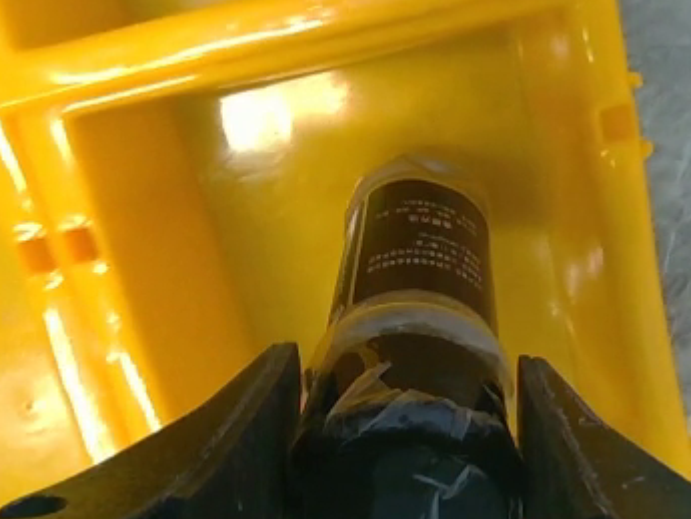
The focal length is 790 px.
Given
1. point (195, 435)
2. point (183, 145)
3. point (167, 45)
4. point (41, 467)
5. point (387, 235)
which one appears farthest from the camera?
point (41, 467)

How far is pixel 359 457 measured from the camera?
0.12 m

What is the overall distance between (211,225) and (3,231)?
79 mm

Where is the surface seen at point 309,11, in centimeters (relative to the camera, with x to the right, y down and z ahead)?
(-0.6, -4.5, 14.7)

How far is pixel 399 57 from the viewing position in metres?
0.23

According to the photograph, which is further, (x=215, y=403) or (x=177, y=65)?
(x=177, y=65)

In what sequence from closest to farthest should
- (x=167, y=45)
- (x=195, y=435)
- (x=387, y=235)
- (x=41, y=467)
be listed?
(x=195, y=435) → (x=167, y=45) → (x=387, y=235) → (x=41, y=467)

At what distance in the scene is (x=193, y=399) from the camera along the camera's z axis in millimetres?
191

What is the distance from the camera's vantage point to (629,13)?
222mm

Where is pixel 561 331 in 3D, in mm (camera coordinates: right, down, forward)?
(69, 23, 242)

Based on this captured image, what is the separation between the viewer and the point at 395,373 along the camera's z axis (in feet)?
0.41

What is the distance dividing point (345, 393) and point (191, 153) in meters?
0.13

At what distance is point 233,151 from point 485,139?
74 mm

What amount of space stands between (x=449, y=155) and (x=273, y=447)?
0.14 m

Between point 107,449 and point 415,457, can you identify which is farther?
point 107,449

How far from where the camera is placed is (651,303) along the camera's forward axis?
0.16 metres

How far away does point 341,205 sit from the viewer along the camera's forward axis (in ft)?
0.78

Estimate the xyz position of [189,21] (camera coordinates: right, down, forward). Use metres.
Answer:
(-0.028, -0.044, 0.149)

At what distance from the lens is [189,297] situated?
0.677ft

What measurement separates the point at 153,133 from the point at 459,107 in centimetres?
8.5

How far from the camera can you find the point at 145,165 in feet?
0.64

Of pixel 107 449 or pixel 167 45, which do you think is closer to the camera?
pixel 167 45
